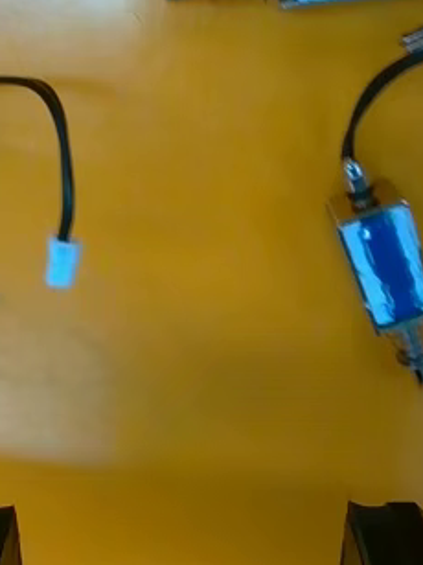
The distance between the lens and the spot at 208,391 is 185 mm.
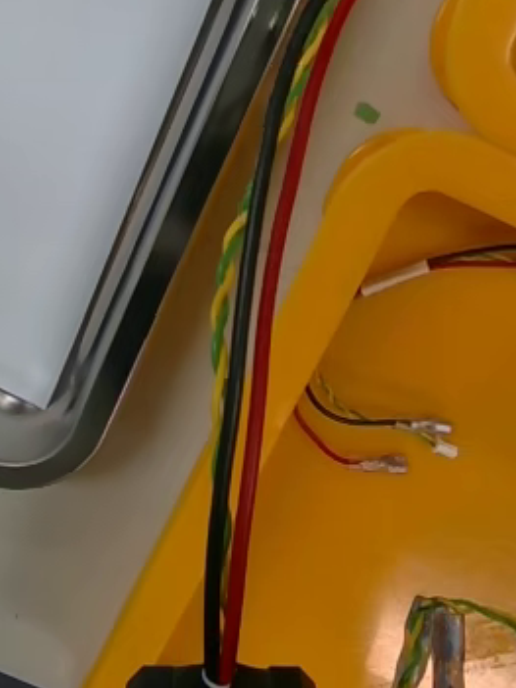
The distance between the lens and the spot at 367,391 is 282 mm.
